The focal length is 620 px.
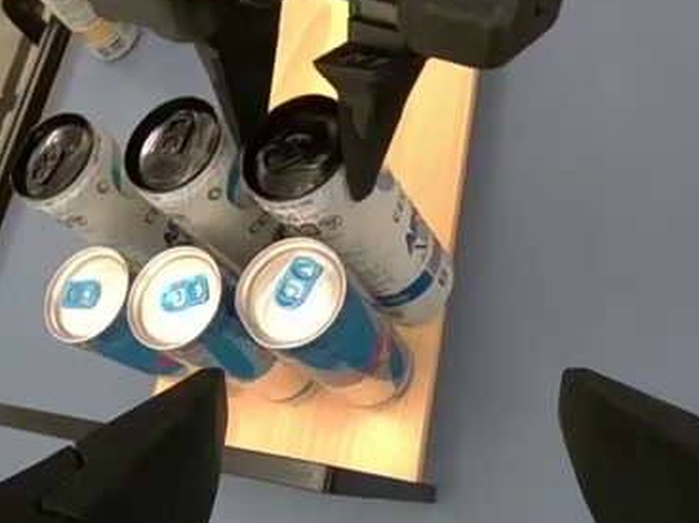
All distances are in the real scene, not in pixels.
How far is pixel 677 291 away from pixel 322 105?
25.0cm

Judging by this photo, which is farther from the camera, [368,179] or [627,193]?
[627,193]

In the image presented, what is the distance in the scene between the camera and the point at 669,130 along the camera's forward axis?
419 millimetres

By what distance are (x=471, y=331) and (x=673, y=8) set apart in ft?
0.925

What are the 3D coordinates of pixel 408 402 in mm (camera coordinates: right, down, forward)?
(34, 82, 357)

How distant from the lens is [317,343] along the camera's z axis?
0.256 metres

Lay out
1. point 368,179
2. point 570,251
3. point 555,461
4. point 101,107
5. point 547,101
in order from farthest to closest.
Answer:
point 101,107
point 547,101
point 570,251
point 555,461
point 368,179

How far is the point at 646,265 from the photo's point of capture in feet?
1.266

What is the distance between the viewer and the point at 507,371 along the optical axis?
386 mm

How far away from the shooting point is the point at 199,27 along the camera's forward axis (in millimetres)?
223

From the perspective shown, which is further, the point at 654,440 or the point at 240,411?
the point at 240,411

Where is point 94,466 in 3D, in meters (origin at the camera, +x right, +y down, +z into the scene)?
(-0.029, 0.023, 0.067)

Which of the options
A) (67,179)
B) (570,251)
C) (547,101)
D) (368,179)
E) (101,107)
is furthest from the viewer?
(101,107)

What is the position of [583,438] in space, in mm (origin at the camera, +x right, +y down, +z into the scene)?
(37, 28, 97)

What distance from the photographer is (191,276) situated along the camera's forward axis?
0.925 feet

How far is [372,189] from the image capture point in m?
0.263

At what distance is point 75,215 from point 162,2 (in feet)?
0.462

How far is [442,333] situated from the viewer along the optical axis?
375mm

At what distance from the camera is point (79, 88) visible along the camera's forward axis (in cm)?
65.5

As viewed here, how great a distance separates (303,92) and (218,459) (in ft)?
1.364

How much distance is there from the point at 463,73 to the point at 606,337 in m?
0.203

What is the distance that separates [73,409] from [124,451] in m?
0.466

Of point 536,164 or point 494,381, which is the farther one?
point 536,164
